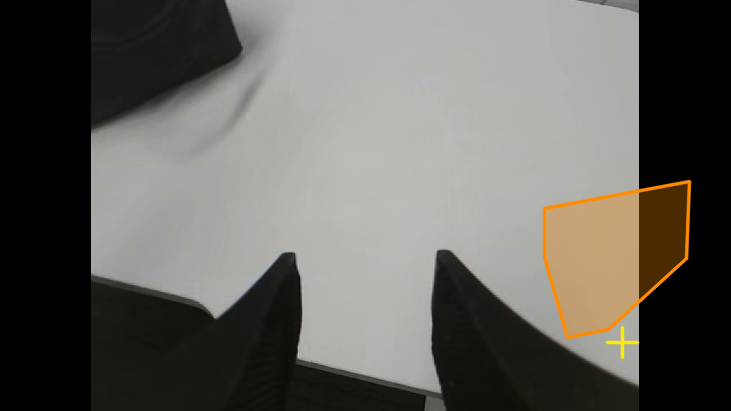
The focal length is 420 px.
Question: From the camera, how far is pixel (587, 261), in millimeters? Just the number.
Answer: 370

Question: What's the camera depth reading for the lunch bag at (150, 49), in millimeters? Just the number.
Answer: 401

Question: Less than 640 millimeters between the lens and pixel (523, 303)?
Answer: Yes

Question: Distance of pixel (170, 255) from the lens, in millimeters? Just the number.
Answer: 356

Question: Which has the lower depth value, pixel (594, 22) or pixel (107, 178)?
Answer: pixel (107, 178)

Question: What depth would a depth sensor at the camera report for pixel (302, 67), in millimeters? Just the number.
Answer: 493

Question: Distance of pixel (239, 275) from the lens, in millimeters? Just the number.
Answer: 349

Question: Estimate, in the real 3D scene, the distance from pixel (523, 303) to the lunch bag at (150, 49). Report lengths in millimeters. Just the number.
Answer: 403

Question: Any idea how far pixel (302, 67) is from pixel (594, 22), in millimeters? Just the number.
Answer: 399

